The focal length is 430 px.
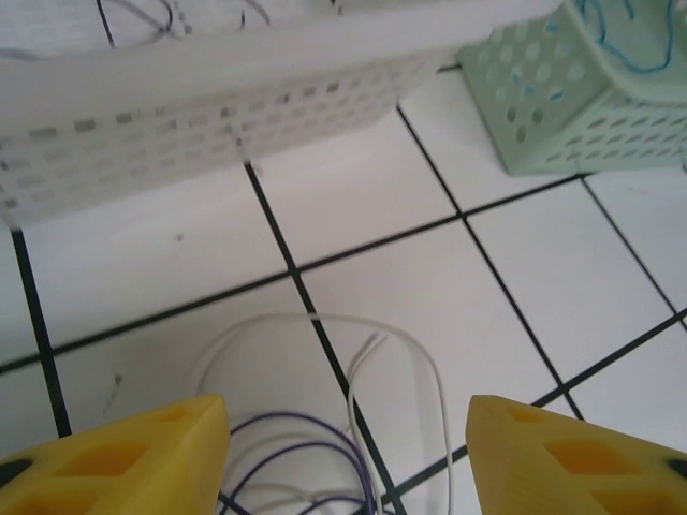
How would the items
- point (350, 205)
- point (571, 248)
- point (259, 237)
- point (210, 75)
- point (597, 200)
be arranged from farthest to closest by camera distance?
point (597, 200) → point (571, 248) → point (350, 205) → point (259, 237) → point (210, 75)

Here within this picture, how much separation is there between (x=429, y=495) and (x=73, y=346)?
5.89 inches

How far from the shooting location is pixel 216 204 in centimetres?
19.6

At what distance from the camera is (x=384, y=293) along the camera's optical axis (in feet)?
0.657

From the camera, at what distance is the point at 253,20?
0.242 metres

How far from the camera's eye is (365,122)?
0.728 ft

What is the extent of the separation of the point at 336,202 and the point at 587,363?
0.496 feet

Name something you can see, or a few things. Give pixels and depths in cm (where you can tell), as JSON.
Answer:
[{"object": "white tiled table", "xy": [515, 311], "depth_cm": 21.5}, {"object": "tangled thin white cable", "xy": [438, 381]}]

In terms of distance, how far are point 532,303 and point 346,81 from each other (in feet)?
0.482

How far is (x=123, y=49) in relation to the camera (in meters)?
0.090

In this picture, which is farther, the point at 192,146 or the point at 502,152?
the point at 502,152

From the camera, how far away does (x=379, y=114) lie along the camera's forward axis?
0.708 ft

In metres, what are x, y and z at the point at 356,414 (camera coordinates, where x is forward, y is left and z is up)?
(0.175, -0.006, -0.064)

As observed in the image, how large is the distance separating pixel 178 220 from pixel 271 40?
108 millimetres

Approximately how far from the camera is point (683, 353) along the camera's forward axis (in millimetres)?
233

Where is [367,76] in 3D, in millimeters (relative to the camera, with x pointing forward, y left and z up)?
(160, -10, 69)

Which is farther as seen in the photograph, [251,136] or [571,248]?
[571,248]

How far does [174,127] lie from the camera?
13.5 centimetres
